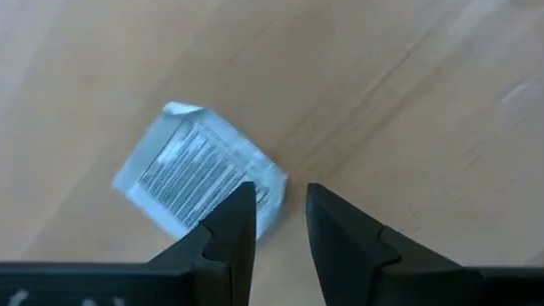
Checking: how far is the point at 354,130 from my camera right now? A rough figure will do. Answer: The depth is 106 mm.
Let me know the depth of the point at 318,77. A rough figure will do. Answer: Its depth is about 104 mm.
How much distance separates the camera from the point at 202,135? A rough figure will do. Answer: The camera is 113 mm from the point at 202,135.
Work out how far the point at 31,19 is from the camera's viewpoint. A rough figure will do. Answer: The point at 31,19 sits about 112 mm away.
